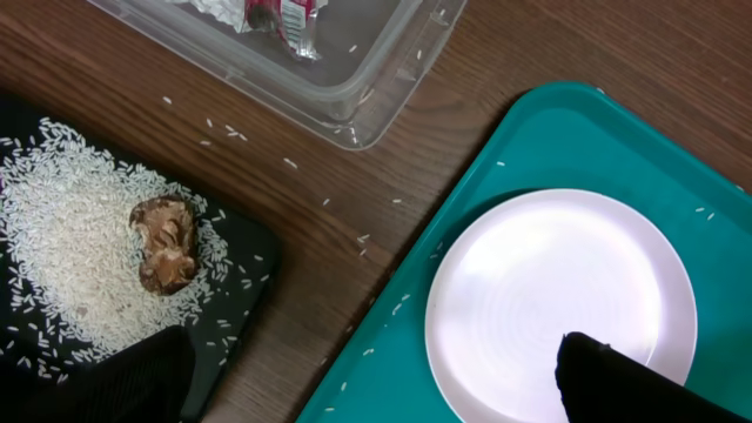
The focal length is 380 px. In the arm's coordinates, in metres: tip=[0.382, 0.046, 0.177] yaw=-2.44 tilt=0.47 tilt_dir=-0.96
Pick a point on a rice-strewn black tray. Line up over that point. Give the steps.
Rice-strewn black tray: at (249, 236)
Where the gripper would land: (363, 262)
Gap right in the picture: about -0.081 m
Gap up in the picture: about 0.017 m
Picture right, in the arm's axes = (cos(yaw), sin(yaw)) = (cos(-2.44), sin(-2.44)) = (-0.764, -0.645)
Picture up, in the arm's axes = (-sin(yaw), cos(yaw)) = (0.645, -0.764)
Move = gap right * picture right + gap up * picture up = -0.081 * (-0.764, -0.645) + 0.017 * (0.645, -0.764) = (0.073, 0.039) m
Target = tip + move = (0.382, 0.046) + (0.073, 0.039) = (0.455, 0.085) m
Distance to move = sqrt(0.073^2 + 0.039^2) = 0.083 m
Lined up before the move (within 0.02 m)? 0.083 >= 0.02, so no
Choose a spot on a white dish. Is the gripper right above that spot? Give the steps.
White dish: at (562, 266)
Where the gripper would land: (363, 262)
Gap right in the picture: about 0.145 m
Gap up in the picture: about -0.002 m
Picture right, in the arm's axes = (cos(yaw), sin(yaw)) = (cos(-2.44), sin(-2.44)) = (-0.764, -0.645)
Picture up, in the arm's axes = (-sin(yaw), cos(yaw)) = (0.645, -0.764)
Move = gap right * picture right + gap up * picture up = 0.145 * (-0.764, -0.645) + (-0.002) * (0.645, -0.764) = (-0.112, -0.092) m
Target = tip + move = (0.382, 0.046) + (-0.112, -0.092) = (0.270, -0.046) m
Distance to move = sqrt((-0.112)^2 + (-0.092)^2) = 0.145 m
Lined up (within 0.02 m)? 0.145 >= 0.02, so no
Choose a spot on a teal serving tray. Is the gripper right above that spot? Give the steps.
Teal serving tray: at (570, 141)
Where the gripper would land: (363, 262)
Gap right in the picture: about 0.150 m
Gap up in the picture: about 0.089 m
Picture right, in the arm's axes = (cos(yaw), sin(yaw)) = (cos(-2.44), sin(-2.44)) = (-0.764, -0.645)
Picture up, in the arm's axes = (-sin(yaw), cos(yaw)) = (0.645, -0.764)
Move = gap right * picture right + gap up * picture up = 0.150 * (-0.764, -0.645) + 0.089 * (0.645, -0.764) = (-0.057, -0.165) m
Target = tip + move = (0.382, 0.046) + (-0.057, -0.165) = (0.325, -0.119) m
Distance to move = sqrt((-0.057)^2 + (-0.165)^2) = 0.175 m
Lined up (within 0.02 m)? 0.175 >= 0.02, so no
